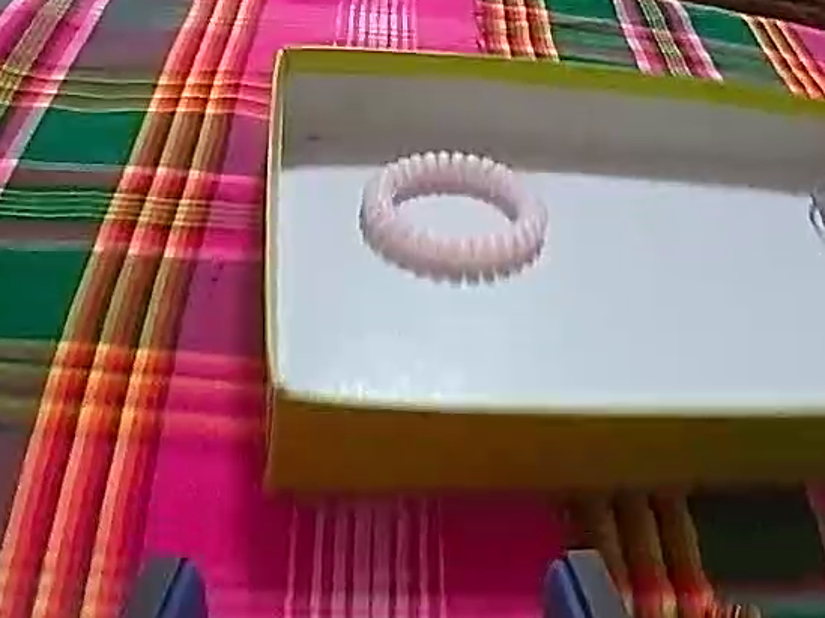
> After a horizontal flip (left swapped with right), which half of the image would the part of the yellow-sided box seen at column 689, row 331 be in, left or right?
left
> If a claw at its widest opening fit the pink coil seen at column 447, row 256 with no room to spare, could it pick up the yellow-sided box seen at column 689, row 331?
no
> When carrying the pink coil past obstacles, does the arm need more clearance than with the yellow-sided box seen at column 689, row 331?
no
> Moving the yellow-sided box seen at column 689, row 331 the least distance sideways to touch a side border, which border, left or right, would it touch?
right
